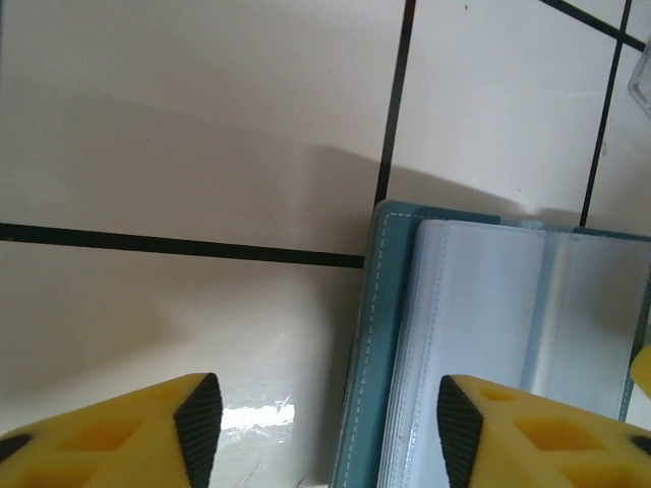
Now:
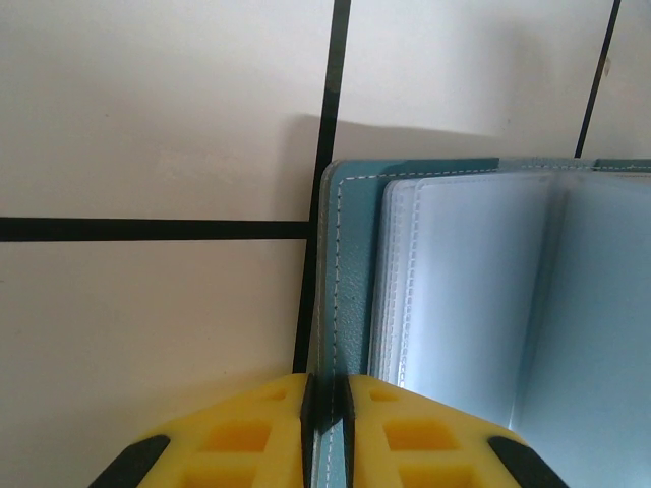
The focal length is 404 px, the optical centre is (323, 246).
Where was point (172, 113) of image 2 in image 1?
[291, 175]
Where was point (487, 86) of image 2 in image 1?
[503, 163]
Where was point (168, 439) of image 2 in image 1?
on the gripper
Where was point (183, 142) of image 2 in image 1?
[295, 193]
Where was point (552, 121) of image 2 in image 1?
[559, 189]
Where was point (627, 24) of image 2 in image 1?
[618, 119]
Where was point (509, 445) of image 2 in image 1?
on the gripper
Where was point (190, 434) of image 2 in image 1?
on the gripper
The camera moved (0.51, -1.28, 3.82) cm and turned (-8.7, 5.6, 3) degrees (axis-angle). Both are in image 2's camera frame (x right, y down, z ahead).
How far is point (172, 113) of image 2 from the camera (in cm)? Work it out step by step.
Same point in image 1: (291, 175)
Lens distortion: small
With the camera's turn undone = (291, 175) rotated by (8.7, -5.6, -3) degrees = (243, 111)
Shift in x = 243 - 172 = 71 px
Pixels from centre = 243 - 323 = -80 px
Depth = (focal length * move right - pixels from centre * move ahead) / shift = (404 * 0.51 - (-80) * 3.82) / 71 = (206.04 - (-305.6)) / 71 = 511.64 / 71 = 7.2 cm
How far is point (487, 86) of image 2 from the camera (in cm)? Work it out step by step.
Same point in image 1: (503, 163)
Lens distortion: small
With the camera's turn undone = (503, 163) rotated by (8.7, -5.6, -3) degrees = (458, 92)
Shift in x = 458 - 487 = -29 px
Pixels from centre = 458 - 323 = 135 px
Depth = (focal length * move right - pixels from centre * move ahead) / shift = (404 * 0.51 - 135 * 3.82) / (-29) = (206.04 - 515.7) / (-29) = -309.66 / (-29) = 10.7 cm
